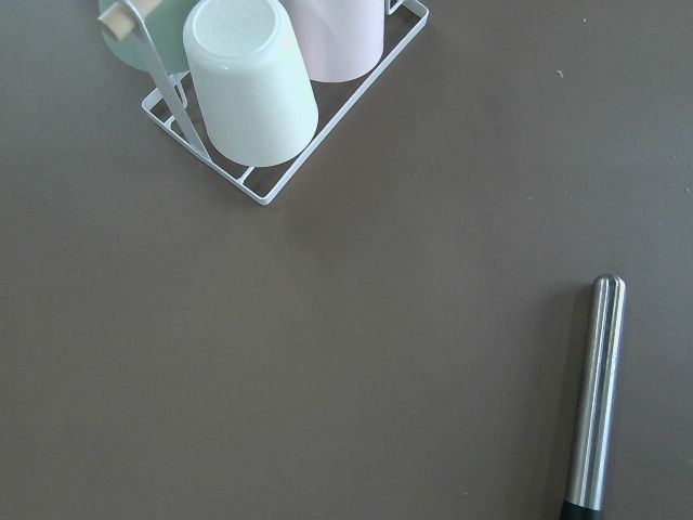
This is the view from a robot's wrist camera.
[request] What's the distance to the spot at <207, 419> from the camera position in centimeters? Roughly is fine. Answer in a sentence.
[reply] From the lens, the spot at <207, 419> is about 38cm away.
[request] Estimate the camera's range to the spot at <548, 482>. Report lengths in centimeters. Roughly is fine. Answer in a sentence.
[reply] The z-distance from the camera to the spot at <548, 482> is 38cm.
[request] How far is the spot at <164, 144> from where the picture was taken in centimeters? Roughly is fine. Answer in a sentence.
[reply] Seen from the camera, the spot at <164, 144> lies at a depth of 42cm.
